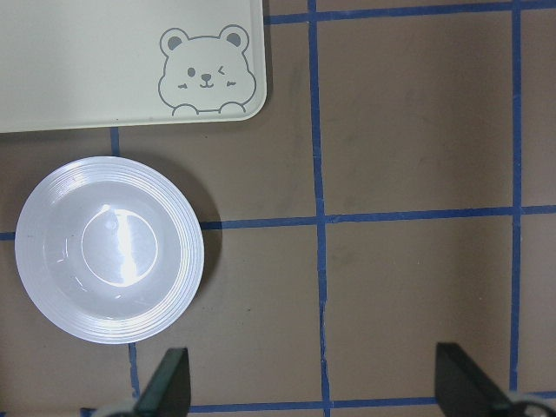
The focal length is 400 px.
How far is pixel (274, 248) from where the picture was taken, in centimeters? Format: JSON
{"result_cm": 49.5}
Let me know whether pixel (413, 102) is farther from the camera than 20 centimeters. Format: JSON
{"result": true}
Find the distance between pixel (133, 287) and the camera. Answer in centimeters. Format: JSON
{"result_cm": 49.5}
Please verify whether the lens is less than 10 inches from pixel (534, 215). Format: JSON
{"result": false}
